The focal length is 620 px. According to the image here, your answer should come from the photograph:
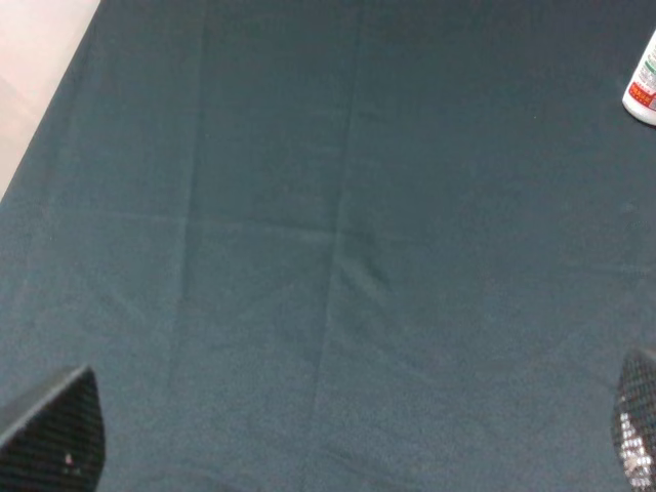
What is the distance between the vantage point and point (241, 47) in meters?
0.526

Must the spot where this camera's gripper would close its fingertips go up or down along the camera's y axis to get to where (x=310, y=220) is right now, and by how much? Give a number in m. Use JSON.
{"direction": "up", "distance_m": 0.050}

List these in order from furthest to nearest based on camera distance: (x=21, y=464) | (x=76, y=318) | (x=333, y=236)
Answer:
(x=333, y=236) → (x=76, y=318) → (x=21, y=464)

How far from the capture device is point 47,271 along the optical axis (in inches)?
16.00

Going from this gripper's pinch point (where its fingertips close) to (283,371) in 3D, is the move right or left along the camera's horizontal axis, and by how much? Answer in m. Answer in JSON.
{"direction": "left", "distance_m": 0.034}

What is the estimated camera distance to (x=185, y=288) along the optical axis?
40.2 cm

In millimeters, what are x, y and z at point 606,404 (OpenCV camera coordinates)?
(159, 90, 366)

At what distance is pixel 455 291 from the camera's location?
1.325ft

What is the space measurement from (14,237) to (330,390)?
0.236 m

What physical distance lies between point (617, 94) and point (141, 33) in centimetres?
39.8

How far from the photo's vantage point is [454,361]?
0.377 m

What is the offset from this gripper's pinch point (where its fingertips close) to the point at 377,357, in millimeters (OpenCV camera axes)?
(23, 35, 254)

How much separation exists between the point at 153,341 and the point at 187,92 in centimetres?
21.4

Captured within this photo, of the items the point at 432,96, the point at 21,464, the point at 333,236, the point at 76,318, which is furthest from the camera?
the point at 432,96

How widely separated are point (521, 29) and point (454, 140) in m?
0.152

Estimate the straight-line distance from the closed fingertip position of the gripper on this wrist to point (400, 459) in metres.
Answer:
0.241

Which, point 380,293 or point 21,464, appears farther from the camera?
point 380,293

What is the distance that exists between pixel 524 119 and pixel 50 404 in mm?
452

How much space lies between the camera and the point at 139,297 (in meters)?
0.398

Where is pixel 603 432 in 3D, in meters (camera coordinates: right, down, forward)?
(0.153, 0.104, 0.357)

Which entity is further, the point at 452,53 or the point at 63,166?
the point at 452,53

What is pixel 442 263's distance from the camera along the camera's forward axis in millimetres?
415

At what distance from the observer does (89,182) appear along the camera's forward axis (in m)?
0.445

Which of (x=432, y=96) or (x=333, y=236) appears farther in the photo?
(x=432, y=96)

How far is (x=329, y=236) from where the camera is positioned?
0.426 meters

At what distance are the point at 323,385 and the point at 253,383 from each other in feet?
0.135

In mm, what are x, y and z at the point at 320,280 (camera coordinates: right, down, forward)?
(-9, 20, 406)
